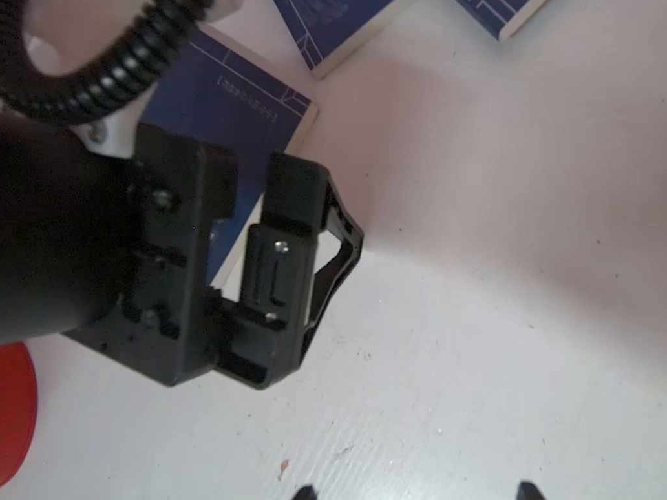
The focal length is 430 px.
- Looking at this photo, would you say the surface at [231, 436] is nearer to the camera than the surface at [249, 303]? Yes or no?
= no
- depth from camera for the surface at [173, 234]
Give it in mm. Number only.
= 135
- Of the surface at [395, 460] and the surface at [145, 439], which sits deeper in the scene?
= surface at [145, 439]
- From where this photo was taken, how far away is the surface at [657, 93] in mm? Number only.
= 164
